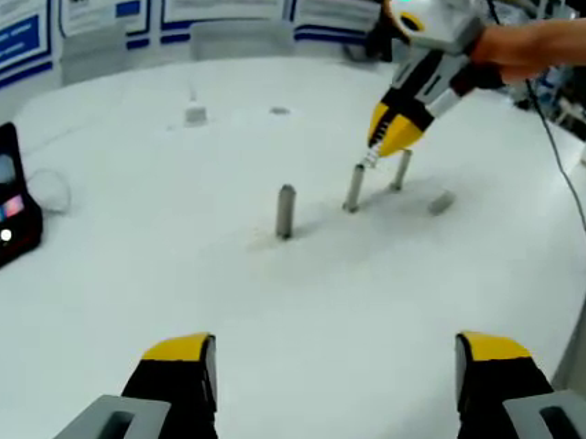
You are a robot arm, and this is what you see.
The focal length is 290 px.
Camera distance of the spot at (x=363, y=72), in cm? Along the camera's viewing axis, the spot at (x=363, y=72) is 96.9 cm out.
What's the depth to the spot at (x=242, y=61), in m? Along the camera's viewing axis, the spot at (x=242, y=61) is 0.919 m out.
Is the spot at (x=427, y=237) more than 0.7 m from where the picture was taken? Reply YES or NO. NO
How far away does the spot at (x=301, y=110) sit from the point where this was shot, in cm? The spot at (x=301, y=110) lies at roughly 56.2 cm from the camera.
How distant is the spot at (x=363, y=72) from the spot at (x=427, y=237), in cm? Taking depth into account, the spot at (x=427, y=237) and the spot at (x=363, y=72) are 88.2 cm apart.
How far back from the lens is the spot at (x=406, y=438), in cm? The z-distance from the camera to the spot at (x=406, y=438) is 14.7 cm.
